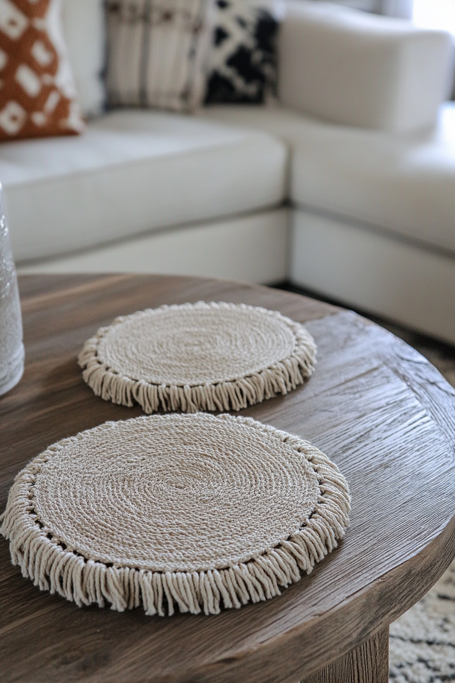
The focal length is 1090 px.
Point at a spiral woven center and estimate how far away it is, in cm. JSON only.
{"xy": [175, 493], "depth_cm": 95.8}
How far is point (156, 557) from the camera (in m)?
0.89
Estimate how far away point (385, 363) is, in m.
1.19
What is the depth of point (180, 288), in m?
1.38
